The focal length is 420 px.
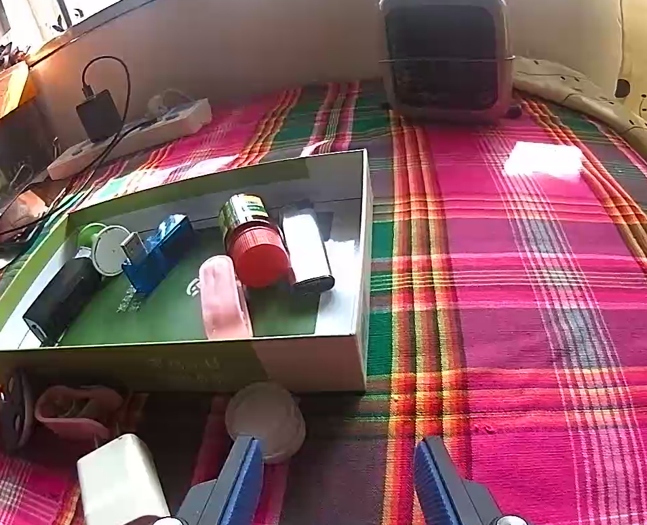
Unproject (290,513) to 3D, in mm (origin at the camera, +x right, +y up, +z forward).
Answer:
(-12, -87, 127)

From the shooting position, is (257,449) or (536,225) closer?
(257,449)

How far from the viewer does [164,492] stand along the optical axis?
14.1 centimetres

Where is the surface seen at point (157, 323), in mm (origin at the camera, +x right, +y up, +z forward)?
(-93, -31, 219)

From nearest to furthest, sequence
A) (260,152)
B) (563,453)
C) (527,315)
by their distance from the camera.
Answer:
(563,453) < (527,315) < (260,152)

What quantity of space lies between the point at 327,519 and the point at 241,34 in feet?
1.928

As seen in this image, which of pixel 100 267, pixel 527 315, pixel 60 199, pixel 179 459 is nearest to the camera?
pixel 179 459

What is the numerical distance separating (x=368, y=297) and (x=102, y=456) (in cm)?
14.0

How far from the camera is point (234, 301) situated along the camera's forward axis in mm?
185

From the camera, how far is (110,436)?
16.1 centimetres

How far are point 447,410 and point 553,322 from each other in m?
0.070

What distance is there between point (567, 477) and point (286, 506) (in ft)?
0.338

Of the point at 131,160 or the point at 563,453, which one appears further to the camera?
the point at 131,160

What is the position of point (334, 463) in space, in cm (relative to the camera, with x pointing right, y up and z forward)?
(0.4, -7.3, 14.0)

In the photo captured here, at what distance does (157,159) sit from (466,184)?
34.2 centimetres

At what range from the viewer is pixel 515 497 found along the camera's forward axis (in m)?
0.114

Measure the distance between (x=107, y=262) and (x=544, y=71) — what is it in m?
0.505

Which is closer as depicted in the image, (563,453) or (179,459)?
(563,453)

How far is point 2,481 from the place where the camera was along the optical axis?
0.503 feet

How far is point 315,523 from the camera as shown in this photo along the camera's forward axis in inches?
4.83

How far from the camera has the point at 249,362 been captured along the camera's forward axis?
0.155 meters

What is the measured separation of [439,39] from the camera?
0.318 m

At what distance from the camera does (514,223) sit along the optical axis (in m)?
0.233
